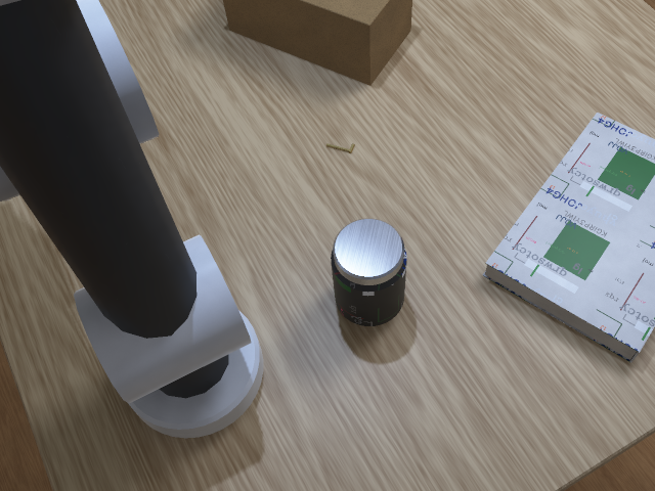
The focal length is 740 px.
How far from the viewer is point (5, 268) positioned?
813 mm

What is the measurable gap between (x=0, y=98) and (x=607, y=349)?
590 millimetres

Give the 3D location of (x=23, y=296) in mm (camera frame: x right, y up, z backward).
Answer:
(-326, -54, -794)

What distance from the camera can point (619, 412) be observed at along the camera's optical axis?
0.69 meters

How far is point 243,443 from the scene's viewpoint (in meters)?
0.70

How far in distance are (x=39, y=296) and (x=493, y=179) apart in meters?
0.52

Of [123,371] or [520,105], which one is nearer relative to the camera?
[123,371]

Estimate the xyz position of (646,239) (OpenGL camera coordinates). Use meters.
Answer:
(0.327, 0.006, -0.753)

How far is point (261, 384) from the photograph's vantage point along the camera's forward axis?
0.73 meters

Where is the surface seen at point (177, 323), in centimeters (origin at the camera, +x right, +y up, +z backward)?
(-11.7, -6.1, -57.8)

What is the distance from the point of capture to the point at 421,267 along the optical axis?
2.569 ft

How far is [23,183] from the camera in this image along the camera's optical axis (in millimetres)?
429

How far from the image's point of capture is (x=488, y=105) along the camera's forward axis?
893mm

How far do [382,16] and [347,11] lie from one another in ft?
0.14

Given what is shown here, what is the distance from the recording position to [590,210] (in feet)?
2.54

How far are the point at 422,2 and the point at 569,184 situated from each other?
355mm

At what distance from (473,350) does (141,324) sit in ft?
1.10

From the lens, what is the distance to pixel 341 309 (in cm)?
74.5

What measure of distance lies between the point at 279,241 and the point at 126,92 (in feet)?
1.19
